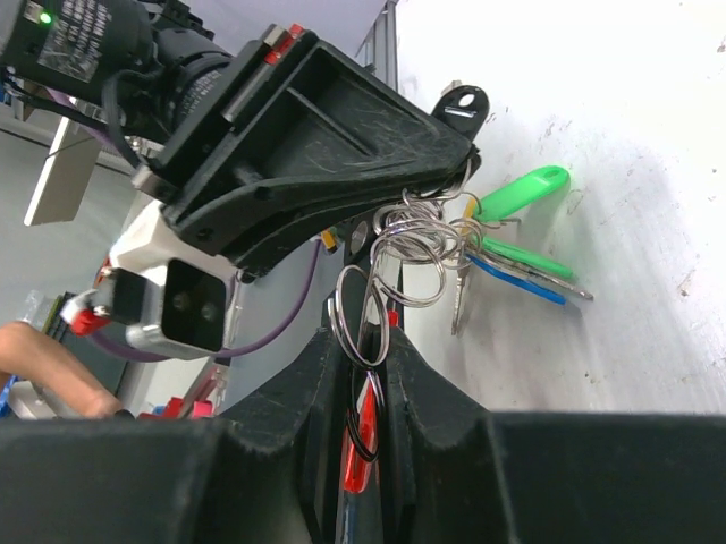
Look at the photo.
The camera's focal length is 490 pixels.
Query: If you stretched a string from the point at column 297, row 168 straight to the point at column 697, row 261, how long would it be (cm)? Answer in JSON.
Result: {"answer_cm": 15.0}
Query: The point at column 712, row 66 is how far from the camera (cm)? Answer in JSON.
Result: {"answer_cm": 18.0}
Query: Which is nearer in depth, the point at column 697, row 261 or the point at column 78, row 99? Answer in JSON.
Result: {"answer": "point at column 697, row 261"}
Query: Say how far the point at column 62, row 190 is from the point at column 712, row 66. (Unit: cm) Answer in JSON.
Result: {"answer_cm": 104.7}
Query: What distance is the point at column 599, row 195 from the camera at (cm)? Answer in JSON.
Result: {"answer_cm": 21.1}
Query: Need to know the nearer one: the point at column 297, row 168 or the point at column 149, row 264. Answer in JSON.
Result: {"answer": "point at column 297, row 168"}
